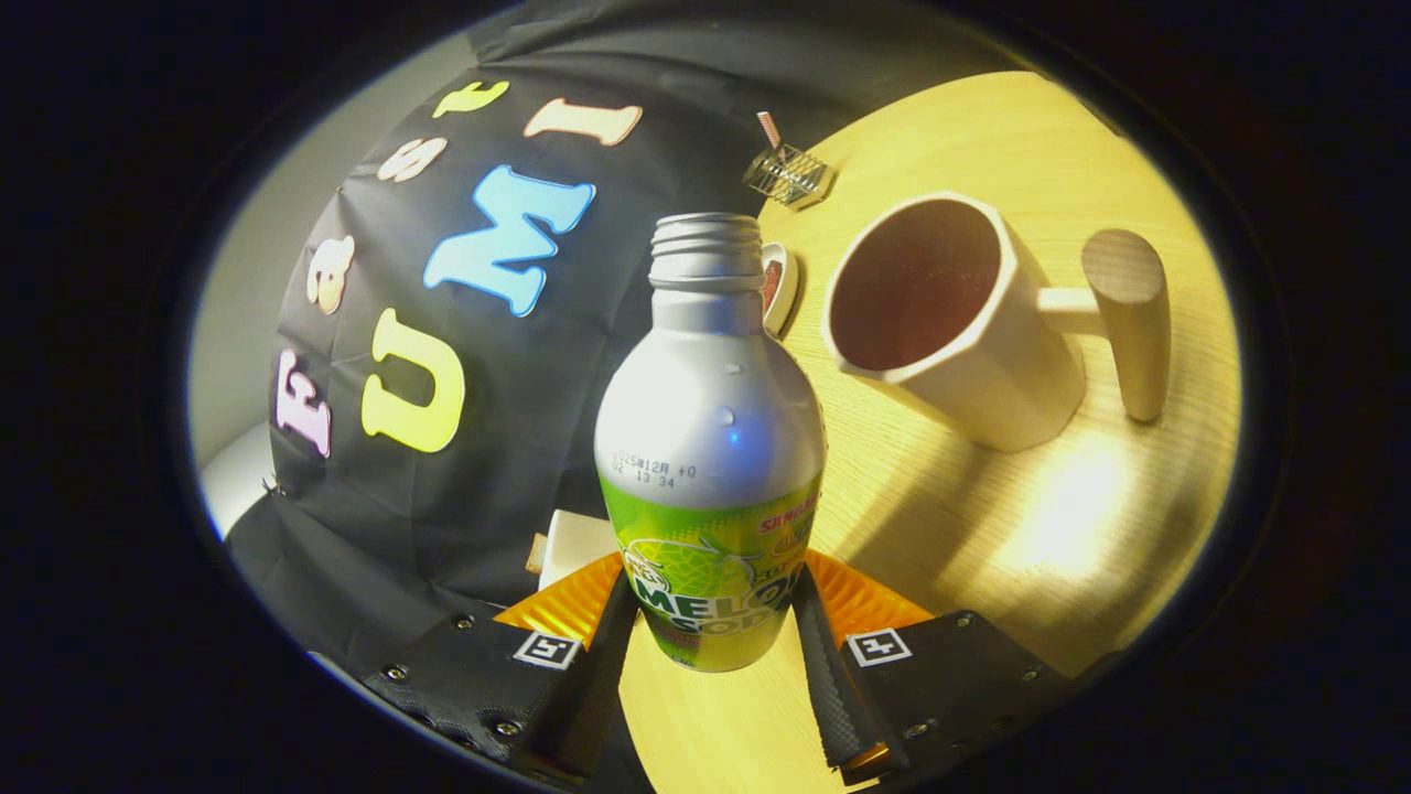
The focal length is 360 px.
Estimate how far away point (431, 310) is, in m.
0.536
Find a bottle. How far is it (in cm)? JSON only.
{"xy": [708, 437], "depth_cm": 7.4}
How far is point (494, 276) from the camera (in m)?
0.563
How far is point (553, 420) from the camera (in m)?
0.664
